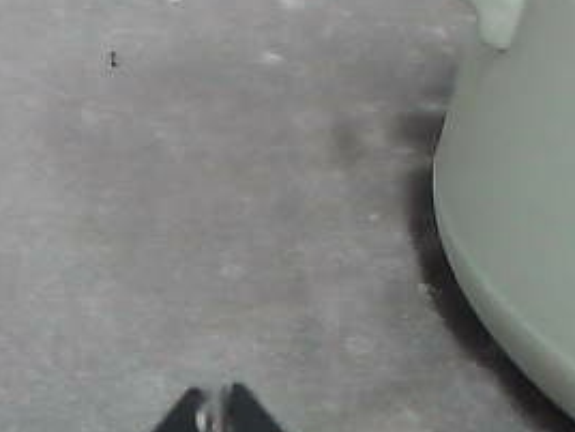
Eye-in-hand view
Operator: Give the depth of the surface at [447, 402] relative to the camera.
Robot: 30.0cm or so.
Operator: Estimate depth: the surface at [177, 319].
Robot: About 31.6cm.
Operator: Determine whether the surface at [389, 151] is positioned farther from the camera than the surface at [518, 299].
Robot: Yes
